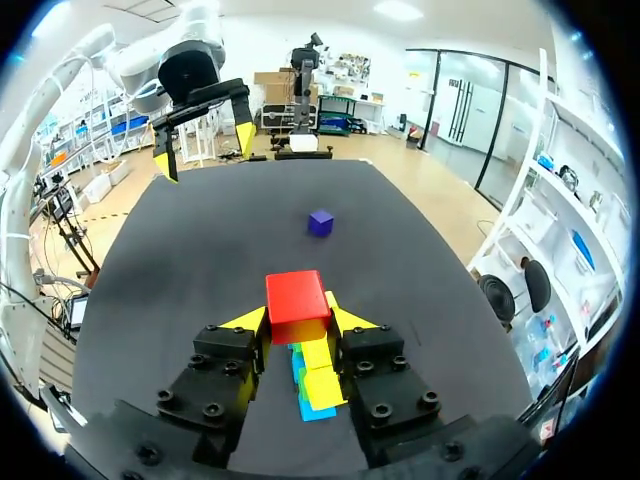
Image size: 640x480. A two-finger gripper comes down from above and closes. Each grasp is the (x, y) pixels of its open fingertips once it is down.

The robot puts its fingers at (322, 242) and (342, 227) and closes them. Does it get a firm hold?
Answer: No

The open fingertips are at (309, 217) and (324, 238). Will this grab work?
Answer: Yes

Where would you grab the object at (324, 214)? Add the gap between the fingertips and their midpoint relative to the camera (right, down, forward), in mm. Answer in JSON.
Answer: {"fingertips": [[314, 237], [335, 223]], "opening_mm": 56, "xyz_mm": [32, -5, 360]}

